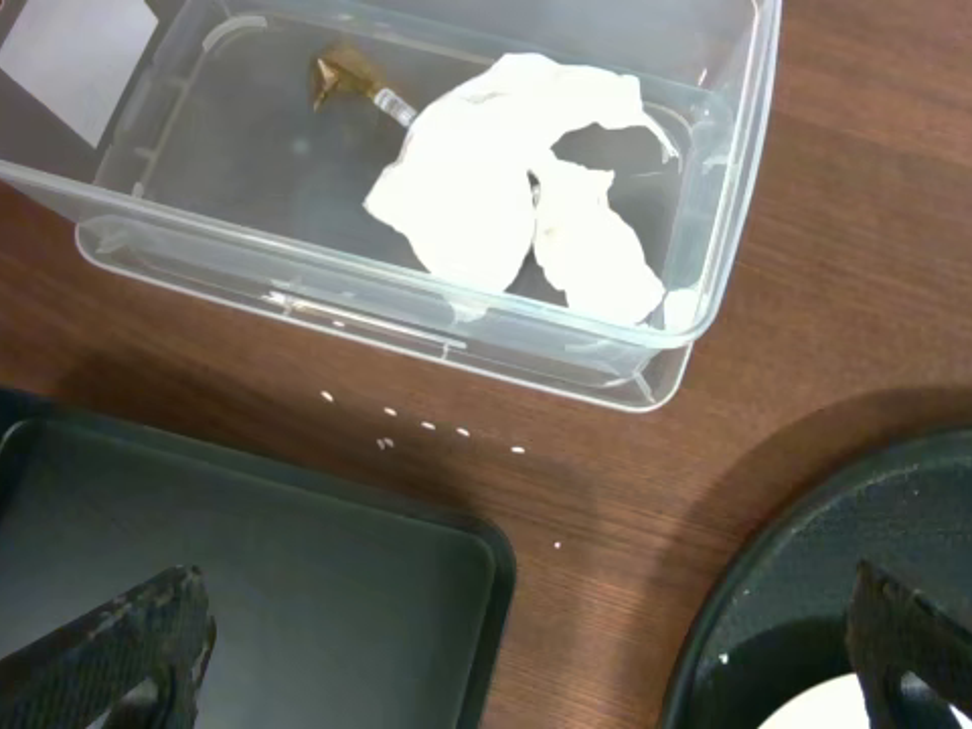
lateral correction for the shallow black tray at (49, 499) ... left
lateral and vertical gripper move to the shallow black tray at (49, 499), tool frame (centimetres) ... 23.5 to the left / 12.5 down
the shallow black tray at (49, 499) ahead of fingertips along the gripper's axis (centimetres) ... 18.4
